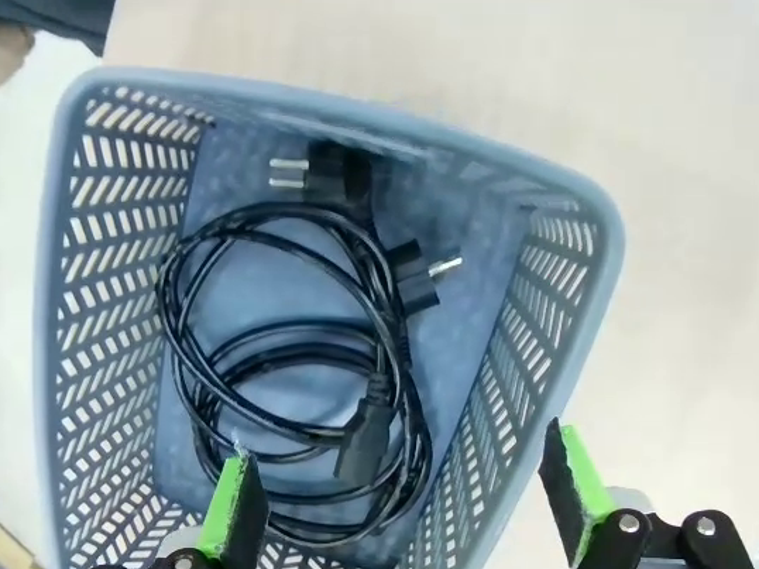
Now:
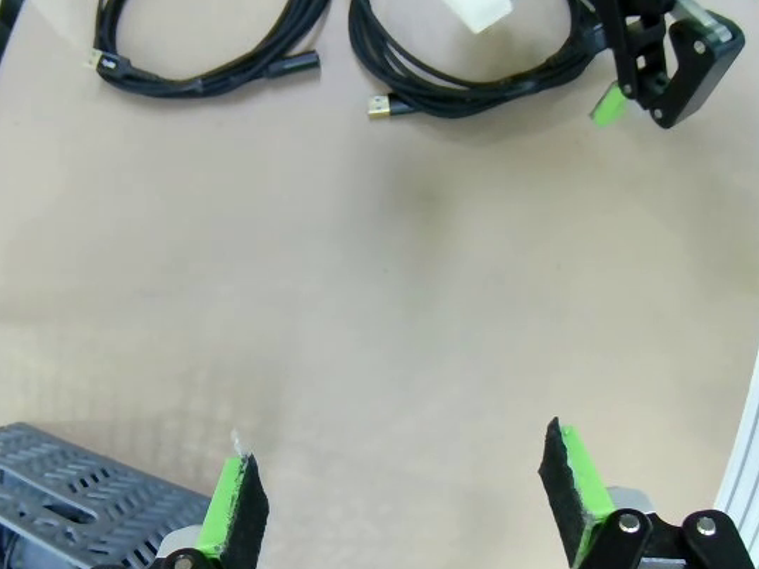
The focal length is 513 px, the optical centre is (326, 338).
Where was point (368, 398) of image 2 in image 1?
[659, 91]
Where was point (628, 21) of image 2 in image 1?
out of view
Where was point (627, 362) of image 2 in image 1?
out of view
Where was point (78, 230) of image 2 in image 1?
out of view
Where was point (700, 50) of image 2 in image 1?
out of view
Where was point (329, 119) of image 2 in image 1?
out of view
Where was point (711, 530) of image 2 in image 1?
on the gripper
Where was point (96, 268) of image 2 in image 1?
out of view
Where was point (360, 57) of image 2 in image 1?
out of view
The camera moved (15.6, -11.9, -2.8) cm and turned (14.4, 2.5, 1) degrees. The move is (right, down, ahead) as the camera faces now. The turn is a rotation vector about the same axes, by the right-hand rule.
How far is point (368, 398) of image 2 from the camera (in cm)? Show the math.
Same point in image 1: (659, 91)
Lens distortion: too large to triangulate
Estimated depth ≈ 29.3 cm
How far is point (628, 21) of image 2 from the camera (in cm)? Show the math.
Same point in image 1: out of view, so can't triangulate
Estimated depth ≈ 16.3 cm
